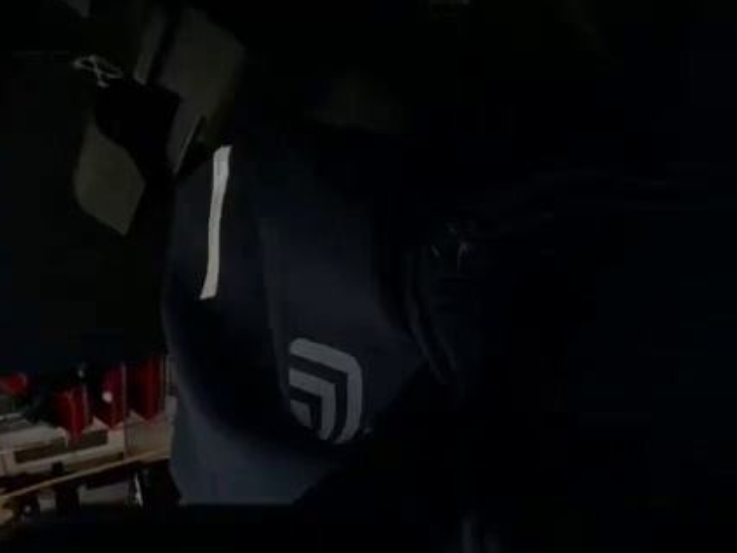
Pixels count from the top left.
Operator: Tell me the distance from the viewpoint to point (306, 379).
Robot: 13.2 cm
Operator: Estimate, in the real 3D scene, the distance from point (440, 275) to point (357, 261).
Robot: 1.9 cm
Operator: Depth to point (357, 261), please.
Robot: 12.5 cm
